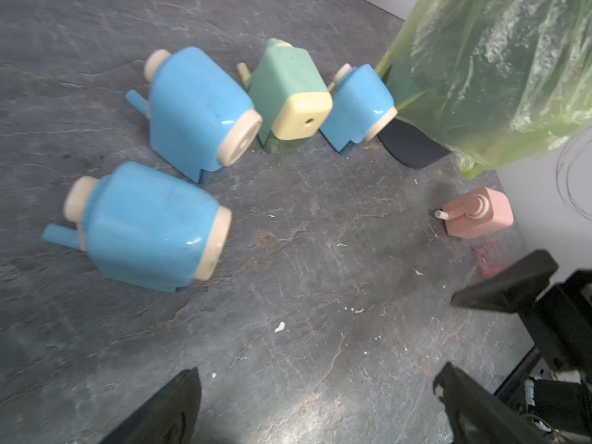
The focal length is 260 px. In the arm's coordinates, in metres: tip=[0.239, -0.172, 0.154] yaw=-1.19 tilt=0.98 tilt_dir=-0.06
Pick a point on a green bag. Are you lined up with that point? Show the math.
Green bag: pixel (500, 73)
Where the gripper would land if it went straight down: (222, 361)
Gap right in the image: about 0.180 m
Gap up in the image: about 0.232 m
Image right, in the arm's axes = (cos(yaw), sin(yaw)) = (cos(-1.19), sin(-1.19)) = (0.372, -0.928)
Image up, in the arm's axes = (-sin(yaw), cos(yaw)) = (0.928, 0.372)
Move = gap right * image right + gap up * image up = 0.180 * (0.372, -0.928) + 0.232 * (0.928, 0.372) = (0.282, -0.081) m
Goal = tip + move = (0.239, -0.172) + (0.282, -0.081) = (0.521, -0.253) m
Distance to move = sqrt(0.282^2 + (-0.081)^2) = 0.293 m
Lined up (within 0.02 m)? 0.293 >= 0.02, so no
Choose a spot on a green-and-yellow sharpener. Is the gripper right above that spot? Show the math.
Green-and-yellow sharpener: pixel (286, 87)
Where the gripper would land if it went straight down: (222, 361)
Gap right in the image: about 0.009 m
Gap up in the image: about 0.212 m
Image right, in the arm's axes = (cos(yaw), sin(yaw)) = (cos(-1.19), sin(-1.19)) = (0.372, -0.928)
Image up, in the arm's axes = (-sin(yaw), cos(yaw)) = (0.928, 0.372)
Move = gap right * image right + gap up * image up = 0.009 * (0.372, -0.928) + 0.212 * (0.928, 0.372) = (0.200, 0.071) m
Goal = tip + move = (0.239, -0.172) + (0.200, 0.071) = (0.439, -0.101) m
Distance to move = sqrt(0.200^2 + 0.071^2) = 0.212 m
Lined up (within 0.02 m)? 0.212 >= 0.02, so no
